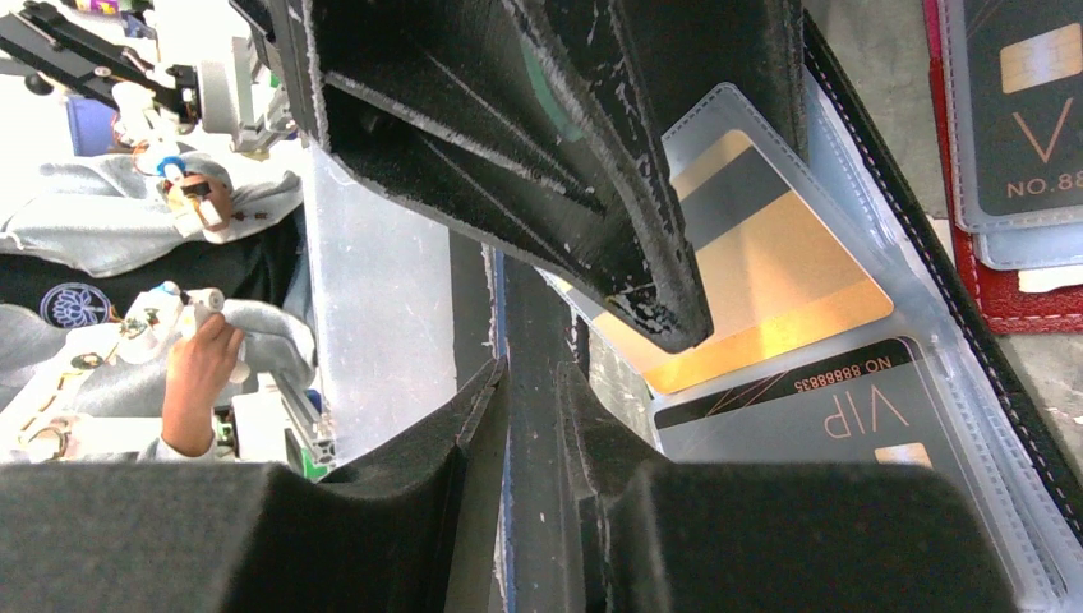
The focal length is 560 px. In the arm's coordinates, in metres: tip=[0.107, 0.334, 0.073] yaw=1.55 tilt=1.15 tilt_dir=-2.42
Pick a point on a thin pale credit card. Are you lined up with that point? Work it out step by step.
Thin pale credit card: at (791, 290)
Where the gripper would land if it went straight down: (674, 350)
Error right in the picture ≈ 0.043 m
Error up in the picture ≈ 0.023 m
Picture right, in the arm's axes = (cos(yaw), sin(yaw)) = (cos(1.55), sin(1.55)) = (0.021, 1.000)
Picture up, in the arm's axes = (-sin(yaw), cos(yaw)) = (-1.000, 0.021)
Move = error right * picture right + error up * picture up = 0.043 * (0.021, 1.000) + 0.023 * (-1.000, 0.021) = (-0.022, 0.043) m
Target = tip + move = (0.107, 0.334) + (-0.022, 0.043) = (0.085, 0.377) m
Distance to move = sqrt((-0.022)^2 + 0.043^2) = 0.048 m
Lined up (within 0.02 m)? 0.048 >= 0.02, so no
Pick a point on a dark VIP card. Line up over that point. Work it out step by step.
Dark VIP card: at (1024, 35)
Where the gripper would land if it went straight down: (674, 350)
Error right in the picture ≈ 0.086 m
Error up in the picture ≈ 0.073 m
Picture right, in the arm's axes = (cos(yaw), sin(yaw)) = (cos(1.55), sin(1.55)) = (0.021, 1.000)
Picture up, in the arm's axes = (-sin(yaw), cos(yaw)) = (-1.000, 0.021)
Move = error right * picture right + error up * picture up = 0.086 * (0.021, 1.000) + 0.073 * (-1.000, 0.021) = (-0.071, 0.088) m
Target = tip + move = (0.107, 0.334) + (-0.071, 0.088) = (0.036, 0.422) m
Distance to move = sqrt((-0.071)^2 + 0.088^2) = 0.113 m
Lined up before moving (within 0.02 m)? 0.113 >= 0.02, so no
